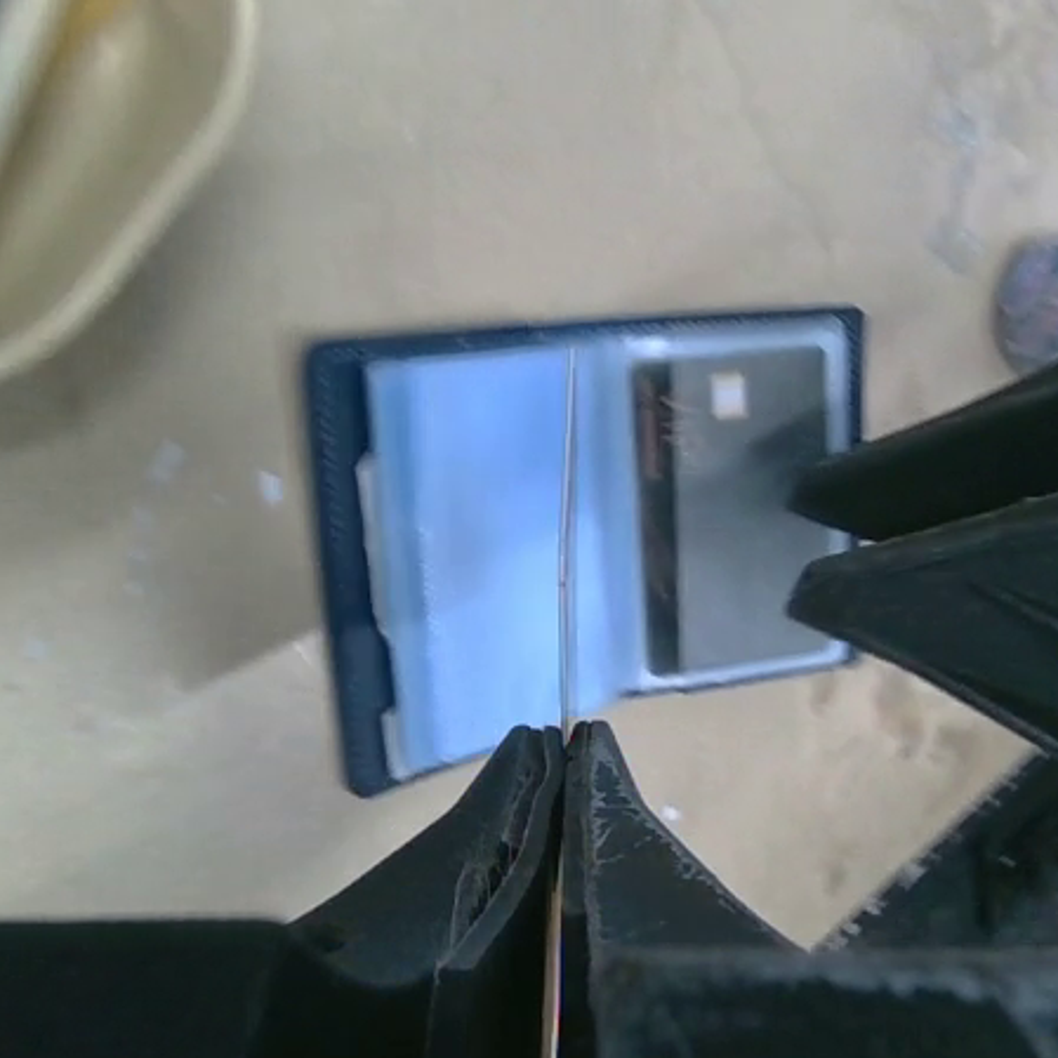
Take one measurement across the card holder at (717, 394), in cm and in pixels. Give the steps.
Actual size ≈ 9.7 cm
Edge pixels: (581, 324), (610, 700)
Size in pixels = √((610 - 581)² + (700 - 324)²) = 377 px
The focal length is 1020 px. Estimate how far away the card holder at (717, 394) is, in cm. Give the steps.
Depth = focal length · actual size / size in pixels = 1020 · 9.7 / 377 = 26.2 cm
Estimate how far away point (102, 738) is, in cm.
19.4
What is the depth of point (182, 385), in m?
0.194
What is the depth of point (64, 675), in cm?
18.8
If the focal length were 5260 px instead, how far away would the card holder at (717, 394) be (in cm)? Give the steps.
Depth = focal length · actual size / size in pixels = 5260 · 9.7 / 377 = 135.3 cm
